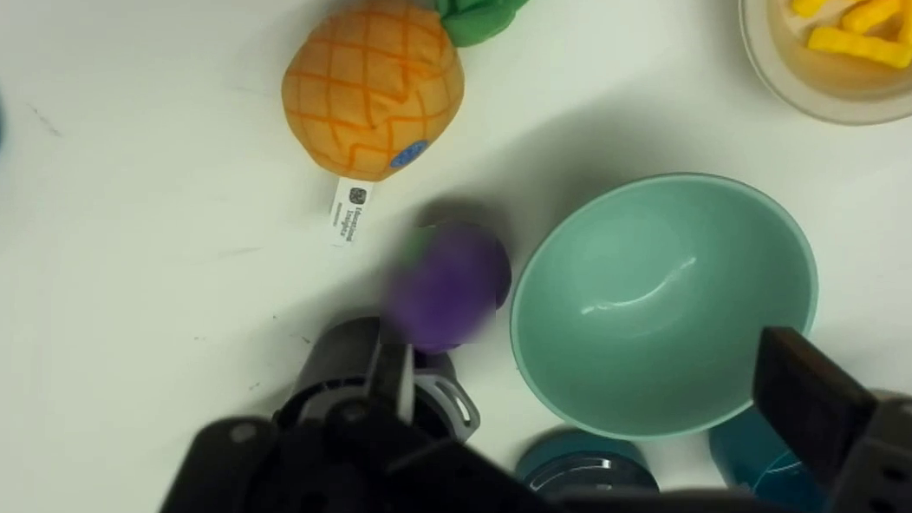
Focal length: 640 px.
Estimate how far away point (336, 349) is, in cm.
41.1
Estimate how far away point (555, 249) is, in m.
0.402
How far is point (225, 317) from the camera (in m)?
0.448
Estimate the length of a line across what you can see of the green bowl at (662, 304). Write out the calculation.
True size ~ 16.7 cm
Edge pixels: (565, 420), (756, 189)
Apparent size = sqrt((756 - 565)**2 + (420 - 189)**2) = 300 px
